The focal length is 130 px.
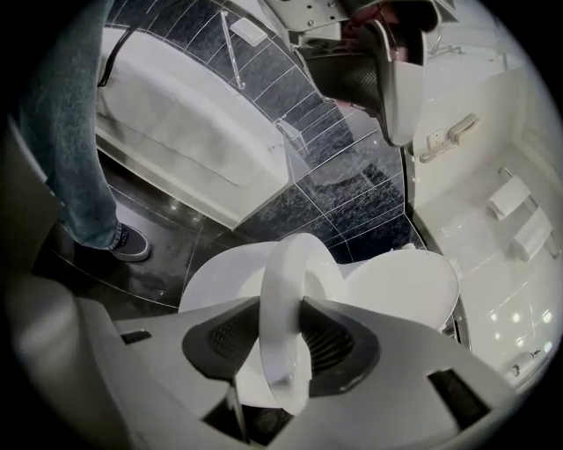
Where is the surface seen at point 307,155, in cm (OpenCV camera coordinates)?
(10.3, -30.9, 50.5)

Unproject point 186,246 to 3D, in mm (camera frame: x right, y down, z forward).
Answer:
(-391, 69, 470)

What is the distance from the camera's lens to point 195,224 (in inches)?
21.20

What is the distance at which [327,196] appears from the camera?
0.53m

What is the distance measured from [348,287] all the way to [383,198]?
1.435 feet

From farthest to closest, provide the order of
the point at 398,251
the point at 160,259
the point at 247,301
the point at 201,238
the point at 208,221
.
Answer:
1. the point at 208,221
2. the point at 201,238
3. the point at 398,251
4. the point at 160,259
5. the point at 247,301

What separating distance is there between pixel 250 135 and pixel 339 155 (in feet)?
1.16

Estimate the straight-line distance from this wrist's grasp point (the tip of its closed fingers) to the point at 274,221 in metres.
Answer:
0.54

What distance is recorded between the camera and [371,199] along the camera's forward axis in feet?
1.76

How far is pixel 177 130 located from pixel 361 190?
712mm

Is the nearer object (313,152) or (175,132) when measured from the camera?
(175,132)

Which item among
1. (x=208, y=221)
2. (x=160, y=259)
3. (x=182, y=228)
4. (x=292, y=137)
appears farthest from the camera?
(x=292, y=137)

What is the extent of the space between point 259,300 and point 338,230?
71.6 cm

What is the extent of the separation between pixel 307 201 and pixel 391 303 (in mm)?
502

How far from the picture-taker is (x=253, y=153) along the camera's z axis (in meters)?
0.42

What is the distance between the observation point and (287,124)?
67.0 centimetres

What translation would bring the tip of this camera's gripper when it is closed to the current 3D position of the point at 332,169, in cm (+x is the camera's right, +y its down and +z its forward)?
(18.3, -26.4, 32.0)

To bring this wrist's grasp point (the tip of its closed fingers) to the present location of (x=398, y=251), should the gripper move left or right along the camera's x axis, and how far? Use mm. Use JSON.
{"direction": "right", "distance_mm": 447}

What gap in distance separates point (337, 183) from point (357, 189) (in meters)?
0.10

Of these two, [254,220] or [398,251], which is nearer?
[398,251]

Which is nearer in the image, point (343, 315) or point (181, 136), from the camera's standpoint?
point (343, 315)

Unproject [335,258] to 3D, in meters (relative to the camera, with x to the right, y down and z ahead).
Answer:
(0.347, 0.192, 0.828)

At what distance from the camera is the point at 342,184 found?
47.8 centimetres

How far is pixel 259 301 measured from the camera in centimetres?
9.9

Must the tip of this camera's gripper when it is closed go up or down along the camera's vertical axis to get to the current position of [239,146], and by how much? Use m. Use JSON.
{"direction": "up", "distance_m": 0.326}

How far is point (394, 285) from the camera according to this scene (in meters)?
0.37

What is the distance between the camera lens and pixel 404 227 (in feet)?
1.96
